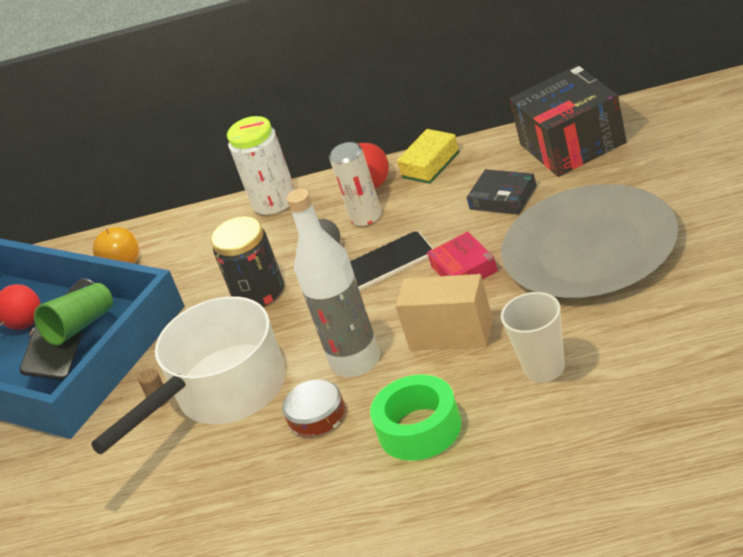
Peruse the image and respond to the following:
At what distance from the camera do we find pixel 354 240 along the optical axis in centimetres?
249.5

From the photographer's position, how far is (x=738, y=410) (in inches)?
78.97

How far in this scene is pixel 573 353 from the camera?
7.100 feet

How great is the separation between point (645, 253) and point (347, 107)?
81.0cm

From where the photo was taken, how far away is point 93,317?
2.406 metres

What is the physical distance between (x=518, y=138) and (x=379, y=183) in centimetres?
24.0

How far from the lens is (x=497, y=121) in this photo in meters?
2.937

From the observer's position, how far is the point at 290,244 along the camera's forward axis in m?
2.528

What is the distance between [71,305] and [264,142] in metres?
0.413

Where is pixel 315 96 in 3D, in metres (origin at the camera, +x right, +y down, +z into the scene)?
(-0.103, -0.334, 2.876)

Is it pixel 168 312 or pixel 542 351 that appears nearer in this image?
pixel 542 351

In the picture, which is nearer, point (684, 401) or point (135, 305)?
point (684, 401)

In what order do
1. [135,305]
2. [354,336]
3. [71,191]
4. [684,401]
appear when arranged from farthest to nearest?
1. [71,191]
2. [135,305]
3. [354,336]
4. [684,401]

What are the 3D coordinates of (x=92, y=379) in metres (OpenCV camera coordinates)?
(-0.412, 0.149, 2.314)

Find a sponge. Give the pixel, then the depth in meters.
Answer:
(428, 156), 2.555 meters

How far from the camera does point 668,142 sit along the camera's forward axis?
2.483m

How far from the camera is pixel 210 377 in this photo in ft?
7.145

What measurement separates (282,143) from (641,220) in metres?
0.843
